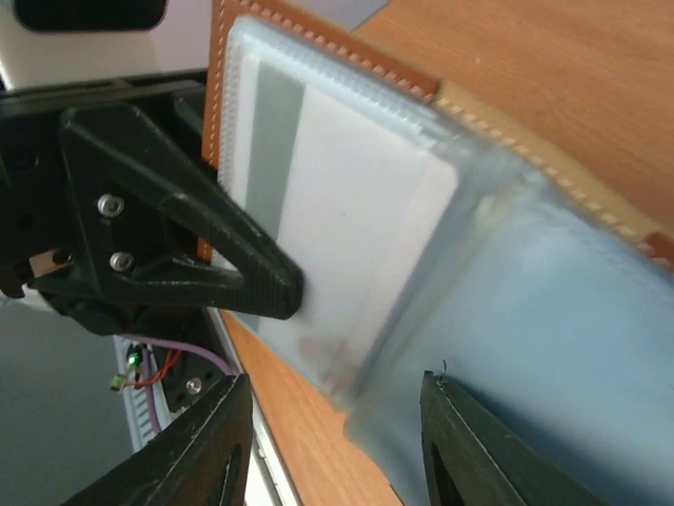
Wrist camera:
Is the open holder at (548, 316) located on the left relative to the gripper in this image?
No
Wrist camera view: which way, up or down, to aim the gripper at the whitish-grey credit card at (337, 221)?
Up
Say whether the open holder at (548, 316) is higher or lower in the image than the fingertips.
Higher
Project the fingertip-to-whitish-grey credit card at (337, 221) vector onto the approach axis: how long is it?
1.2 cm
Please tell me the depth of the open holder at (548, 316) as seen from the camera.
7.2 cm
